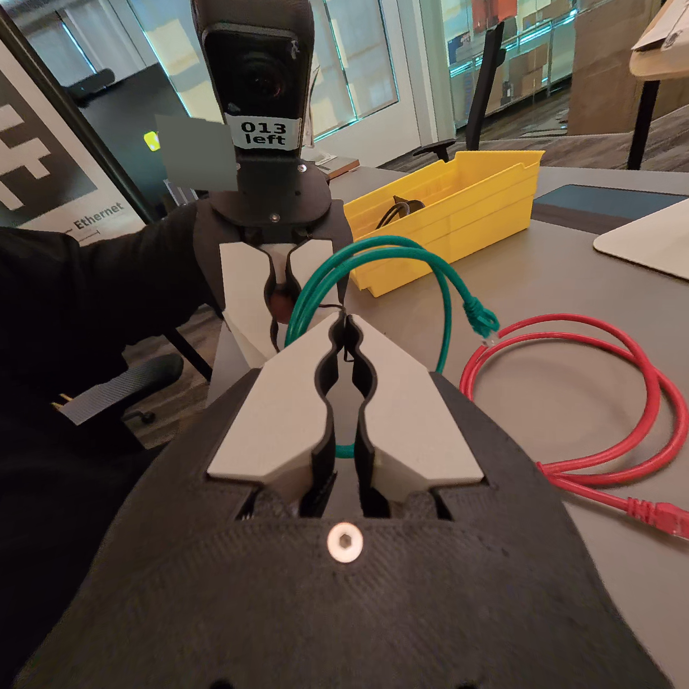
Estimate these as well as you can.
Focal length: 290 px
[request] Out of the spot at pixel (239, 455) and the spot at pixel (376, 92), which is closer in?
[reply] the spot at pixel (239, 455)
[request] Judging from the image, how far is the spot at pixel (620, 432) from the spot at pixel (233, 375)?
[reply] approximately 43.0 centimeters
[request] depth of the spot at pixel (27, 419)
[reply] approximately 25.8 centimeters
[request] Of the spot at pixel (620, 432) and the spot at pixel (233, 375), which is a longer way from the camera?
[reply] the spot at pixel (233, 375)
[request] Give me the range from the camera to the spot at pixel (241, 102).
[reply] approximately 13.8 centimeters
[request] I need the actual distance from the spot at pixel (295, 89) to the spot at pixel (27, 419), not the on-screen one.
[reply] approximately 34.2 centimeters
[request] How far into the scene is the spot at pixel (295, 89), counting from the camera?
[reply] approximately 13.3 centimeters
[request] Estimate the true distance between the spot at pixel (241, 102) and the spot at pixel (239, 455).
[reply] approximately 16.0 centimeters
